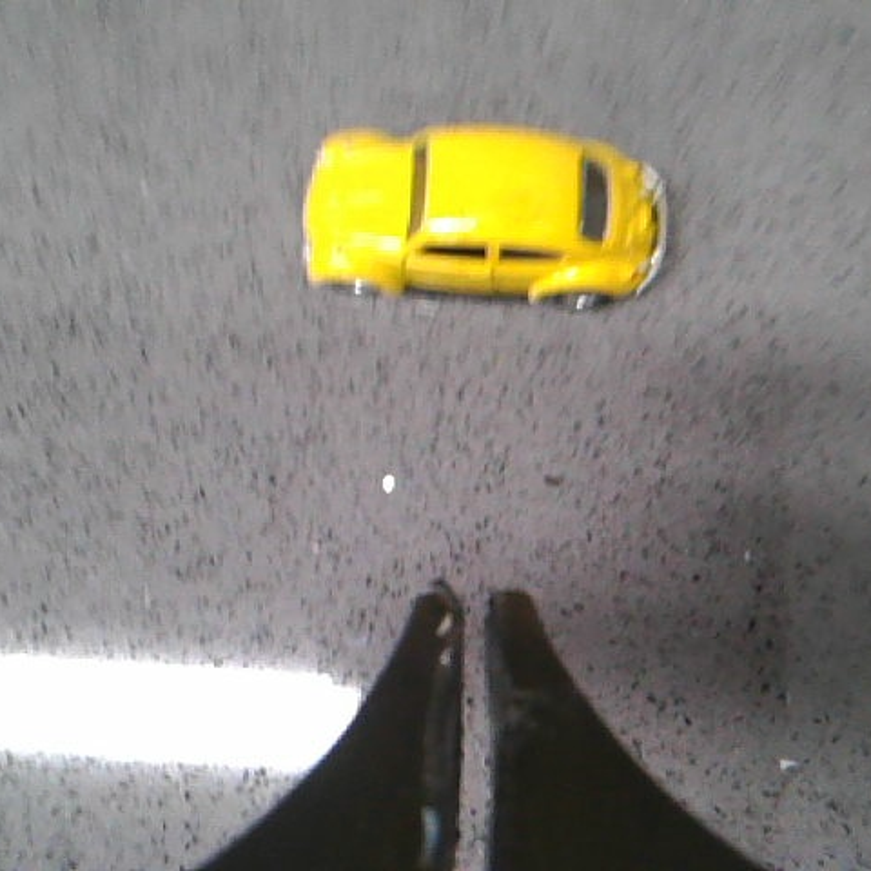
The vertical component of the whole yellow beetle's offset from the gripper axis, in the wrist image, is 4 centimeters up.
The approach depth from the fingertips to the whole yellow beetle is about 15 centimeters.
